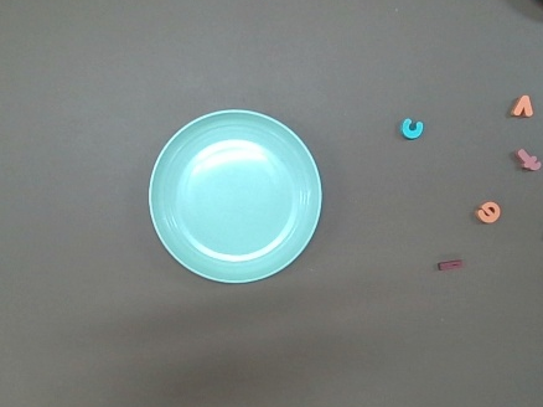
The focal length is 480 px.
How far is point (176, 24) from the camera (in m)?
0.549
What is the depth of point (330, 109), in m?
0.565
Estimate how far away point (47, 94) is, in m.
0.556
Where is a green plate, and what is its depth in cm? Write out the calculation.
Pixel: (234, 191)
Endpoints: (149, 196), (321, 196)
Size in the image = 321 − 149 = 172 px
Real size ≈ 19.8 cm
Depth = focal length × real size / size in the image = 480 × 19.8 / 172 = 55.3 cm
